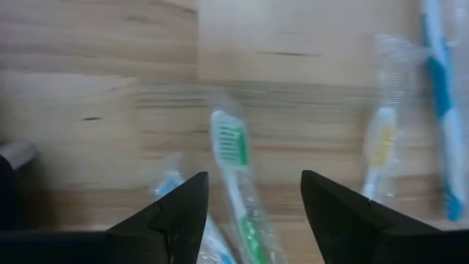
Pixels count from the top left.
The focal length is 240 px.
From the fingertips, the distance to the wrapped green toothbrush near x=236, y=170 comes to 0.03 m.
